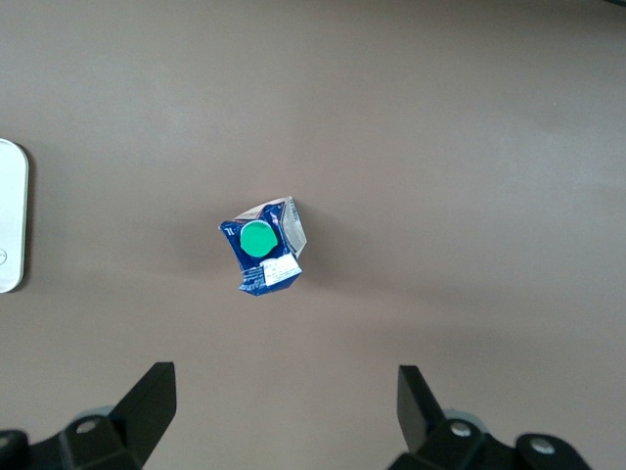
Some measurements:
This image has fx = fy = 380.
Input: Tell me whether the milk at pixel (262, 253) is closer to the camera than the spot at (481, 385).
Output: Yes.
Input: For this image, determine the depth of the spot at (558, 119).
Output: Maybe 53.2 centimetres.
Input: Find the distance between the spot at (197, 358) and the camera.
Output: The camera is 56.9 centimetres from the spot at (197, 358).
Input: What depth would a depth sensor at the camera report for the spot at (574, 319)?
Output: I'd say 56.9 centimetres.
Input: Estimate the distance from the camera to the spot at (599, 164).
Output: It's roughly 54.0 centimetres from the lens.
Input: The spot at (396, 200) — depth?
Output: Estimated at 54.3 centimetres.
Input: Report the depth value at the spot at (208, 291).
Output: Its depth is about 55.6 centimetres.
